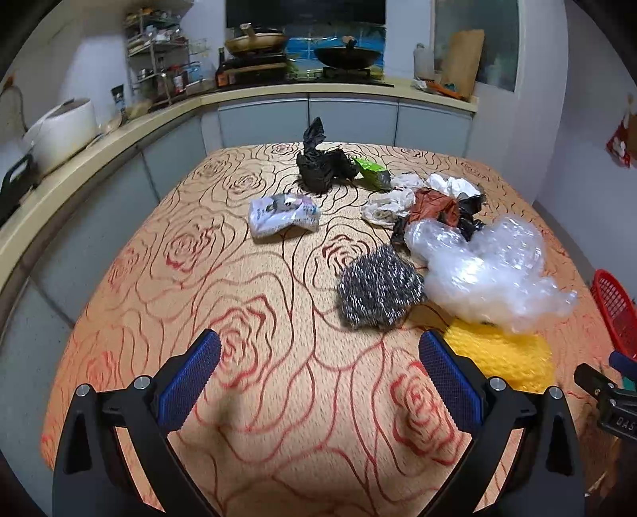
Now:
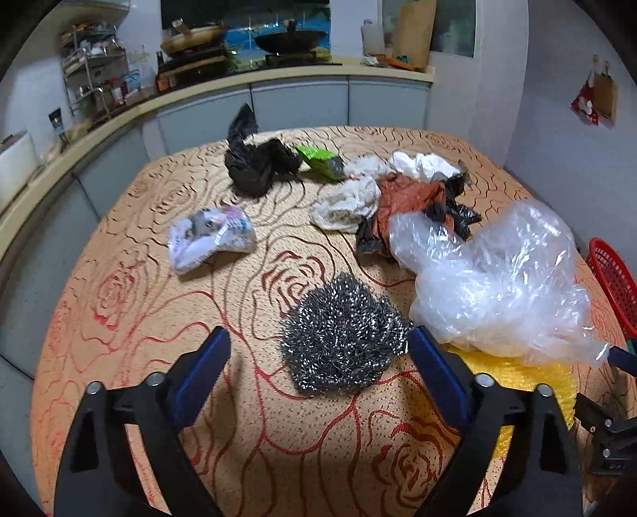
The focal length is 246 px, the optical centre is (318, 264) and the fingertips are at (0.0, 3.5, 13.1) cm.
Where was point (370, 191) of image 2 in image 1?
[409, 199]
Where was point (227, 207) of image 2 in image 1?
[299, 195]
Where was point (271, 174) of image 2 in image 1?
[332, 177]
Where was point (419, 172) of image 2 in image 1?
[449, 191]
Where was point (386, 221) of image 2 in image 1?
[413, 223]
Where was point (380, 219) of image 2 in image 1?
[411, 220]
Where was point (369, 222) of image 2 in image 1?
[403, 222]
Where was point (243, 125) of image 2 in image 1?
[314, 134]
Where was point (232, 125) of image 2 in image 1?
[307, 132]
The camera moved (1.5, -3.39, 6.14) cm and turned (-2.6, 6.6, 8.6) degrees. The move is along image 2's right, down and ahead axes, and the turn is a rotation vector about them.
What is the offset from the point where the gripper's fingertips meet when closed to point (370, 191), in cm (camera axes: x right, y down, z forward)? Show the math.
In image 1: (409, 199)
Lens distortion: too large to triangulate
Depth ≈ 18.9 cm
Right of the camera ≈ 4.2 cm
Down from the camera ≈ -5.9 cm
Offset = (right, down, depth) − fingertips = (4.2, -5.9, 18.9) − (0.0, 3.5, 13.1) = (4.2, -9.4, 5.8) cm
Is that point where the fingertips would close? no
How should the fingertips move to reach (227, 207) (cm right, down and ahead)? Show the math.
In image 1: (299, 195)
Lens distortion: too large to triangulate
Depth ≈ 18.8 cm
Right of the camera ≈ -7.4 cm
Down from the camera ≈ -4.7 cm
Offset = (right, down, depth) − fingertips = (-7.4, -4.7, 18.8) − (0.0, 3.5, 13.1) = (-7.4, -8.2, 5.7) cm
Is that point where the fingertips would close? no
